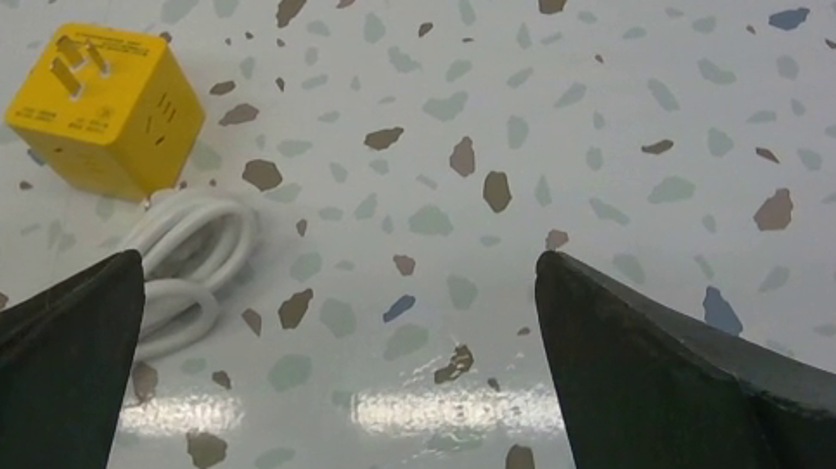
Planning a pinch grasp on the yellow cube at x=106, y=106: how wide is it in millimeters? Roughly is fine.
=> approx. 80 millimetres
What distance is the yellow cube at x=106, y=106 from the camera at in millimeters? Roughly is fine.
=> approx. 293 millimetres
